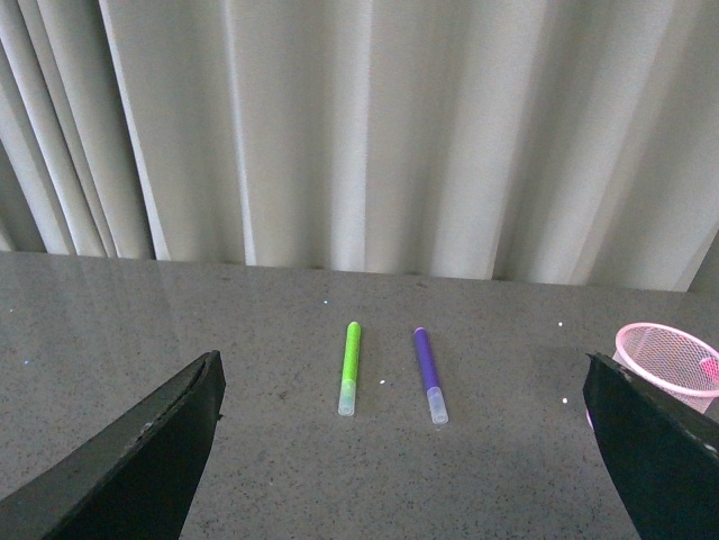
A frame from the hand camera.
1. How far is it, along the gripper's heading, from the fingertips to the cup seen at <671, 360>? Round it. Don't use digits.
Twenty-six centimetres.
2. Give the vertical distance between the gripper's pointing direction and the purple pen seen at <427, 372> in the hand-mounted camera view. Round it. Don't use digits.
Down twenty-six centimetres.
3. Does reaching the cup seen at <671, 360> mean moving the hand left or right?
Right.
